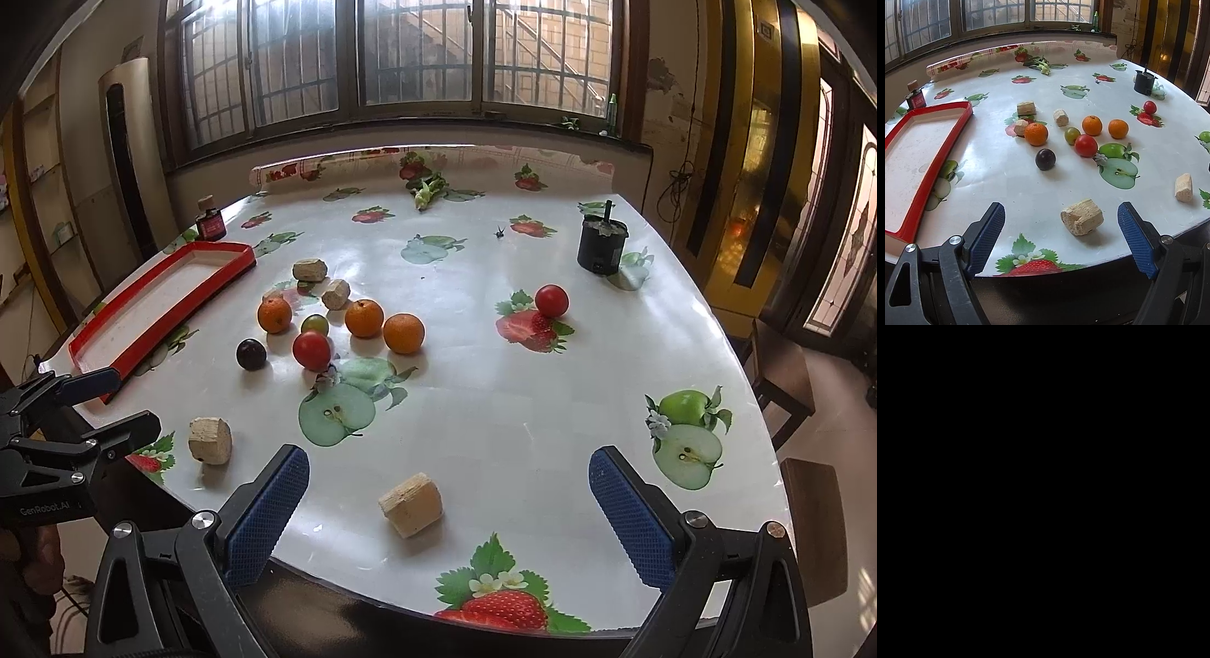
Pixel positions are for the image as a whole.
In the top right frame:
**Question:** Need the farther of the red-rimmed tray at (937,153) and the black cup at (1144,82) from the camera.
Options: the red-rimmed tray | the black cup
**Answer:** the black cup

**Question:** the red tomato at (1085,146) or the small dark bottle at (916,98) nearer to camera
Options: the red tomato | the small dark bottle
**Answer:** the red tomato

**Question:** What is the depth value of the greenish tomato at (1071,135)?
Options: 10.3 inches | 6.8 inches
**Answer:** 10.3 inches

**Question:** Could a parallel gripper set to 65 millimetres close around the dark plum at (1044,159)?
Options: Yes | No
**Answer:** Yes

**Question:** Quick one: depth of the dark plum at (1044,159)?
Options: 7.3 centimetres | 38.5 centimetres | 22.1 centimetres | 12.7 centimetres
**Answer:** 22.1 centimetres

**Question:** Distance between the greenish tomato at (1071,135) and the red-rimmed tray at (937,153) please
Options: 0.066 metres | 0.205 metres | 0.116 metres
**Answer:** 0.205 metres

